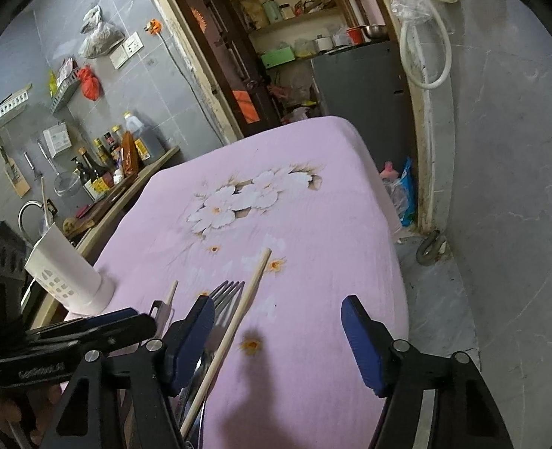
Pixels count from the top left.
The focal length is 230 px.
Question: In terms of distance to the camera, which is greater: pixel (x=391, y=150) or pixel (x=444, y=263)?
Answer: Pixel (x=391, y=150).

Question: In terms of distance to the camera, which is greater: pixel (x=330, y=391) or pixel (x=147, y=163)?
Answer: Pixel (x=147, y=163).

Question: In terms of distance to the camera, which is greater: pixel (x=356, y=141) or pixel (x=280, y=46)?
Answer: Pixel (x=280, y=46).

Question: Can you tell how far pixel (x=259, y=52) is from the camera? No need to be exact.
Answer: About 1544mm.

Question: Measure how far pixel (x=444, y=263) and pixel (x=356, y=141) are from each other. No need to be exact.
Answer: About 852mm.

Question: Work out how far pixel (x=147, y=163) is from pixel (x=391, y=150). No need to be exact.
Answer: About 1179mm.

